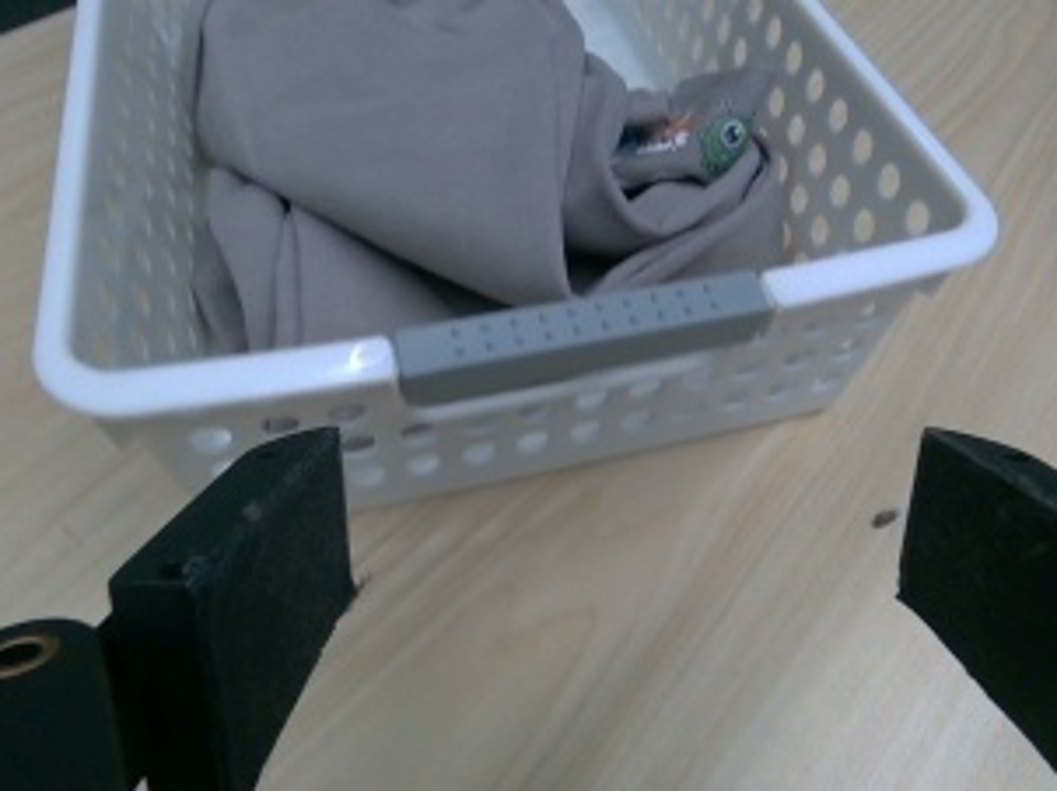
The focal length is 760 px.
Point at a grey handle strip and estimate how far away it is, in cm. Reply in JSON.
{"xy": [582, 330], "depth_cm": 15.4}
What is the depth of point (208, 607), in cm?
6.5
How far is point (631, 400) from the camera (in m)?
0.21
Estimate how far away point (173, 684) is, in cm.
6.6
